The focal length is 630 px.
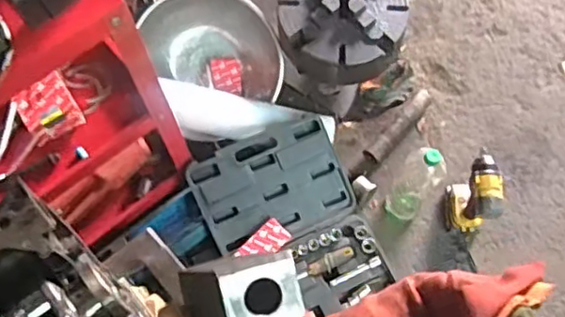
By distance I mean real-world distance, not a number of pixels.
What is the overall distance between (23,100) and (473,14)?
1218mm

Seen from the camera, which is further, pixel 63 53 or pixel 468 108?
pixel 468 108

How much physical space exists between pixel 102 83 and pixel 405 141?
0.76 meters

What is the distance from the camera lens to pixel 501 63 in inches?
67.67

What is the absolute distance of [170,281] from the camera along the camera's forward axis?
3.771 feet

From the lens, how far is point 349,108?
1.64m

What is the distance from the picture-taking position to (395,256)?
1.48 m

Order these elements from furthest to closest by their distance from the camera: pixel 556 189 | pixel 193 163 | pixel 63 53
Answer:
1. pixel 556 189
2. pixel 193 163
3. pixel 63 53

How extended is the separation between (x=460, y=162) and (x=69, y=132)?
924mm

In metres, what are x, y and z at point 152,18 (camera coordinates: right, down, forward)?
(-0.306, -0.334, 1.549)

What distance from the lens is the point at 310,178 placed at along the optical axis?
148.1cm

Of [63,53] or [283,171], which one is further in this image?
[283,171]

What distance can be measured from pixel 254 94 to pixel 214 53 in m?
0.17

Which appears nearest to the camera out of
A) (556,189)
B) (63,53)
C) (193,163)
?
(63,53)

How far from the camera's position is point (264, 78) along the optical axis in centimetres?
160.0

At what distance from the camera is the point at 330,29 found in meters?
1.44

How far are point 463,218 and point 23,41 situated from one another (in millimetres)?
1007

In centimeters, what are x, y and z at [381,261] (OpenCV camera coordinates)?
(23.1, 24.1, 144.3)

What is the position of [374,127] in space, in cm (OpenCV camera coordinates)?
(23.9, -8.1, 161.6)

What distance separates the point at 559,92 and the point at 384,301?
159.3 centimetres

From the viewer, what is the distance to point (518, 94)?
168.3 cm

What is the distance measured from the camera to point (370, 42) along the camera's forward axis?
4.749ft
